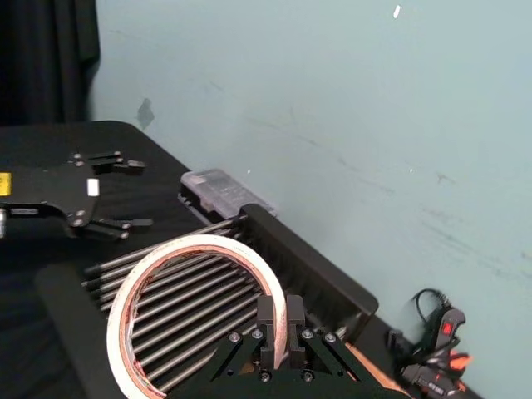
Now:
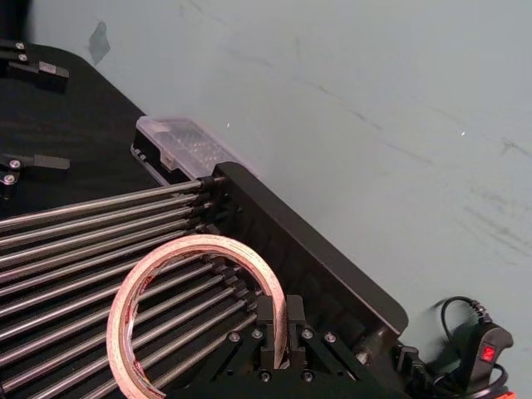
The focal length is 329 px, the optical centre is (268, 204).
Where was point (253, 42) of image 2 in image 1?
[261, 111]
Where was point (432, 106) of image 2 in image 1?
[388, 152]
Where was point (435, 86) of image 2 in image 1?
[387, 138]
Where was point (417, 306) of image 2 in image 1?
[401, 300]
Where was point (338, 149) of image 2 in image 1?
[329, 185]
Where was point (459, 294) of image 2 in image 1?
[426, 287]
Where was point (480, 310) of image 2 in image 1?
[442, 297]
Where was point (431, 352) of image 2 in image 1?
[416, 334]
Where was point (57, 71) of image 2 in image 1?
[138, 164]
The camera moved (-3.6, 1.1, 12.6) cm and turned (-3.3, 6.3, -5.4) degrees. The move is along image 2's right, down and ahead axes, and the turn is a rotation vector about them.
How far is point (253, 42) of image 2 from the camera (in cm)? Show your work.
In image 1: (261, 111)
Lens distortion: small
Corrected for the turn = (261, 111) rotated by (3.3, -6.3, 5.4) degrees = (234, 87)
Disparity in y = 87 - 42 = 45 px
Pixels from centre = 87 - 204 = -117 px
Depth = (focal length · move down - pixels from centre · move ahead) / disparity = (329 · 1.1 - (-117) · 12.6) / 45 = (361.9 - (-1474.2)) / 45 = 1836.1 / 45 = 40.8 cm
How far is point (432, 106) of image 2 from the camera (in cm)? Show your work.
In image 1: (388, 152)
Lens distortion: small
Corrected for the turn = (388, 152) rotated by (3.3, -6.3, 5.4) degrees = (354, 144)
Disparity in x = 354 - 432 = -78 px
Pixels from centre = 354 - 268 = 86 px
Depth = (focal length · move right - pixels from centre · move ahead) / disparity = (329 · (-3.6) - 86 · 12.6) / (-78) = (-1184.4 - 1083.6) / (-78) = -2268 / (-78) = 29.1 cm
